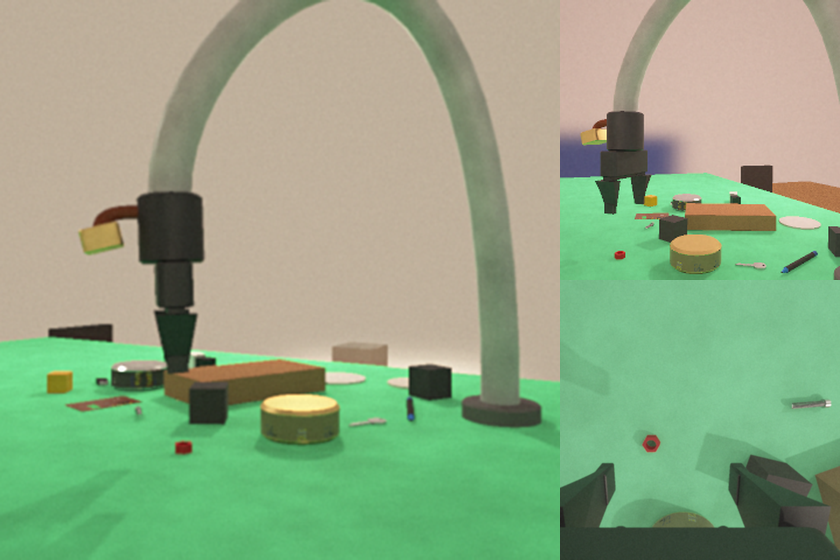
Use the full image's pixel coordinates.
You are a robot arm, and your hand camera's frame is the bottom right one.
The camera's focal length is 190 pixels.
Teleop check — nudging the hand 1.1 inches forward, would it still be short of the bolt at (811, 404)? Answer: yep
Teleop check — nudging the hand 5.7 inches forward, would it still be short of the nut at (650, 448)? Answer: nope
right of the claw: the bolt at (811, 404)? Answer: yep
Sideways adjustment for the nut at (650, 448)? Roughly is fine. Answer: left by 0.02 meters
